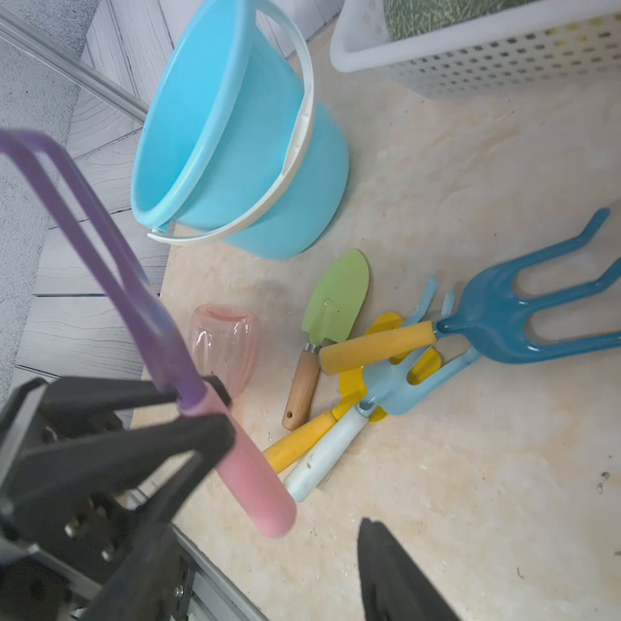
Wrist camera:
1. If I tell someone to run a cable straight from the camera to one object, which needs less cable, the green trowel at (338, 301) or the blue rake at (494, 317)?
The blue rake
2. Suppose the image is mirrored across its horizontal midline. Is the blue rake at (494, 317) then right or left of centre?
Right
3. If the green trowel at (338, 301) were mistakenly moved to exactly where the blue rake at (494, 317) is, would it shift to the right or left?
Right
4. When painting this scene from back to front, would the green trowel at (338, 301) be painted after the blue rake at (494, 317)?
No
